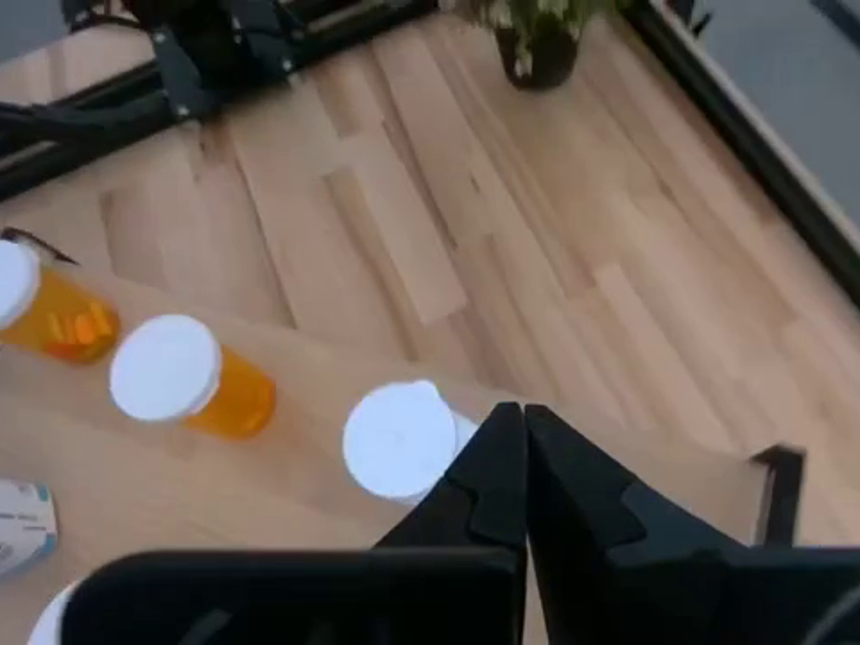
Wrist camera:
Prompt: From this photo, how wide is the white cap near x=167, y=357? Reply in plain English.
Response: roughly 4.6 cm

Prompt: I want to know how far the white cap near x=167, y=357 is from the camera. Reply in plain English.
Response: It's about 23.6 cm away.

